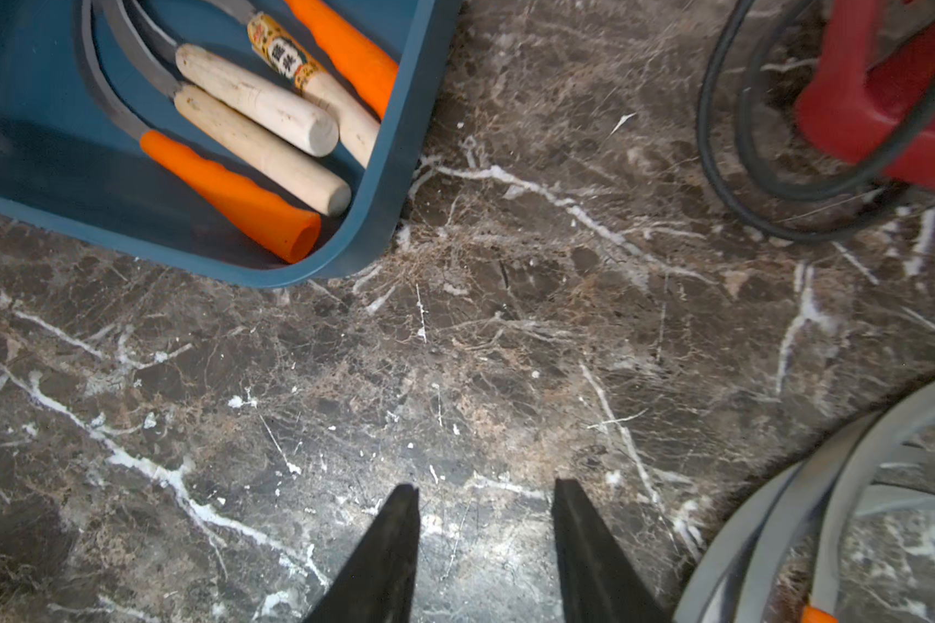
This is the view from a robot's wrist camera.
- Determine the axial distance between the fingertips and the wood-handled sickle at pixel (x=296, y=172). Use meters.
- 0.160 meters
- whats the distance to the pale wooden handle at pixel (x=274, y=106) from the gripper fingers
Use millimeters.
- 221 millimeters
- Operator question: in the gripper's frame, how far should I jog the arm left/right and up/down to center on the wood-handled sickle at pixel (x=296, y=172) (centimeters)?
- 11.4 centimeters to the left and 5.0 centimeters up
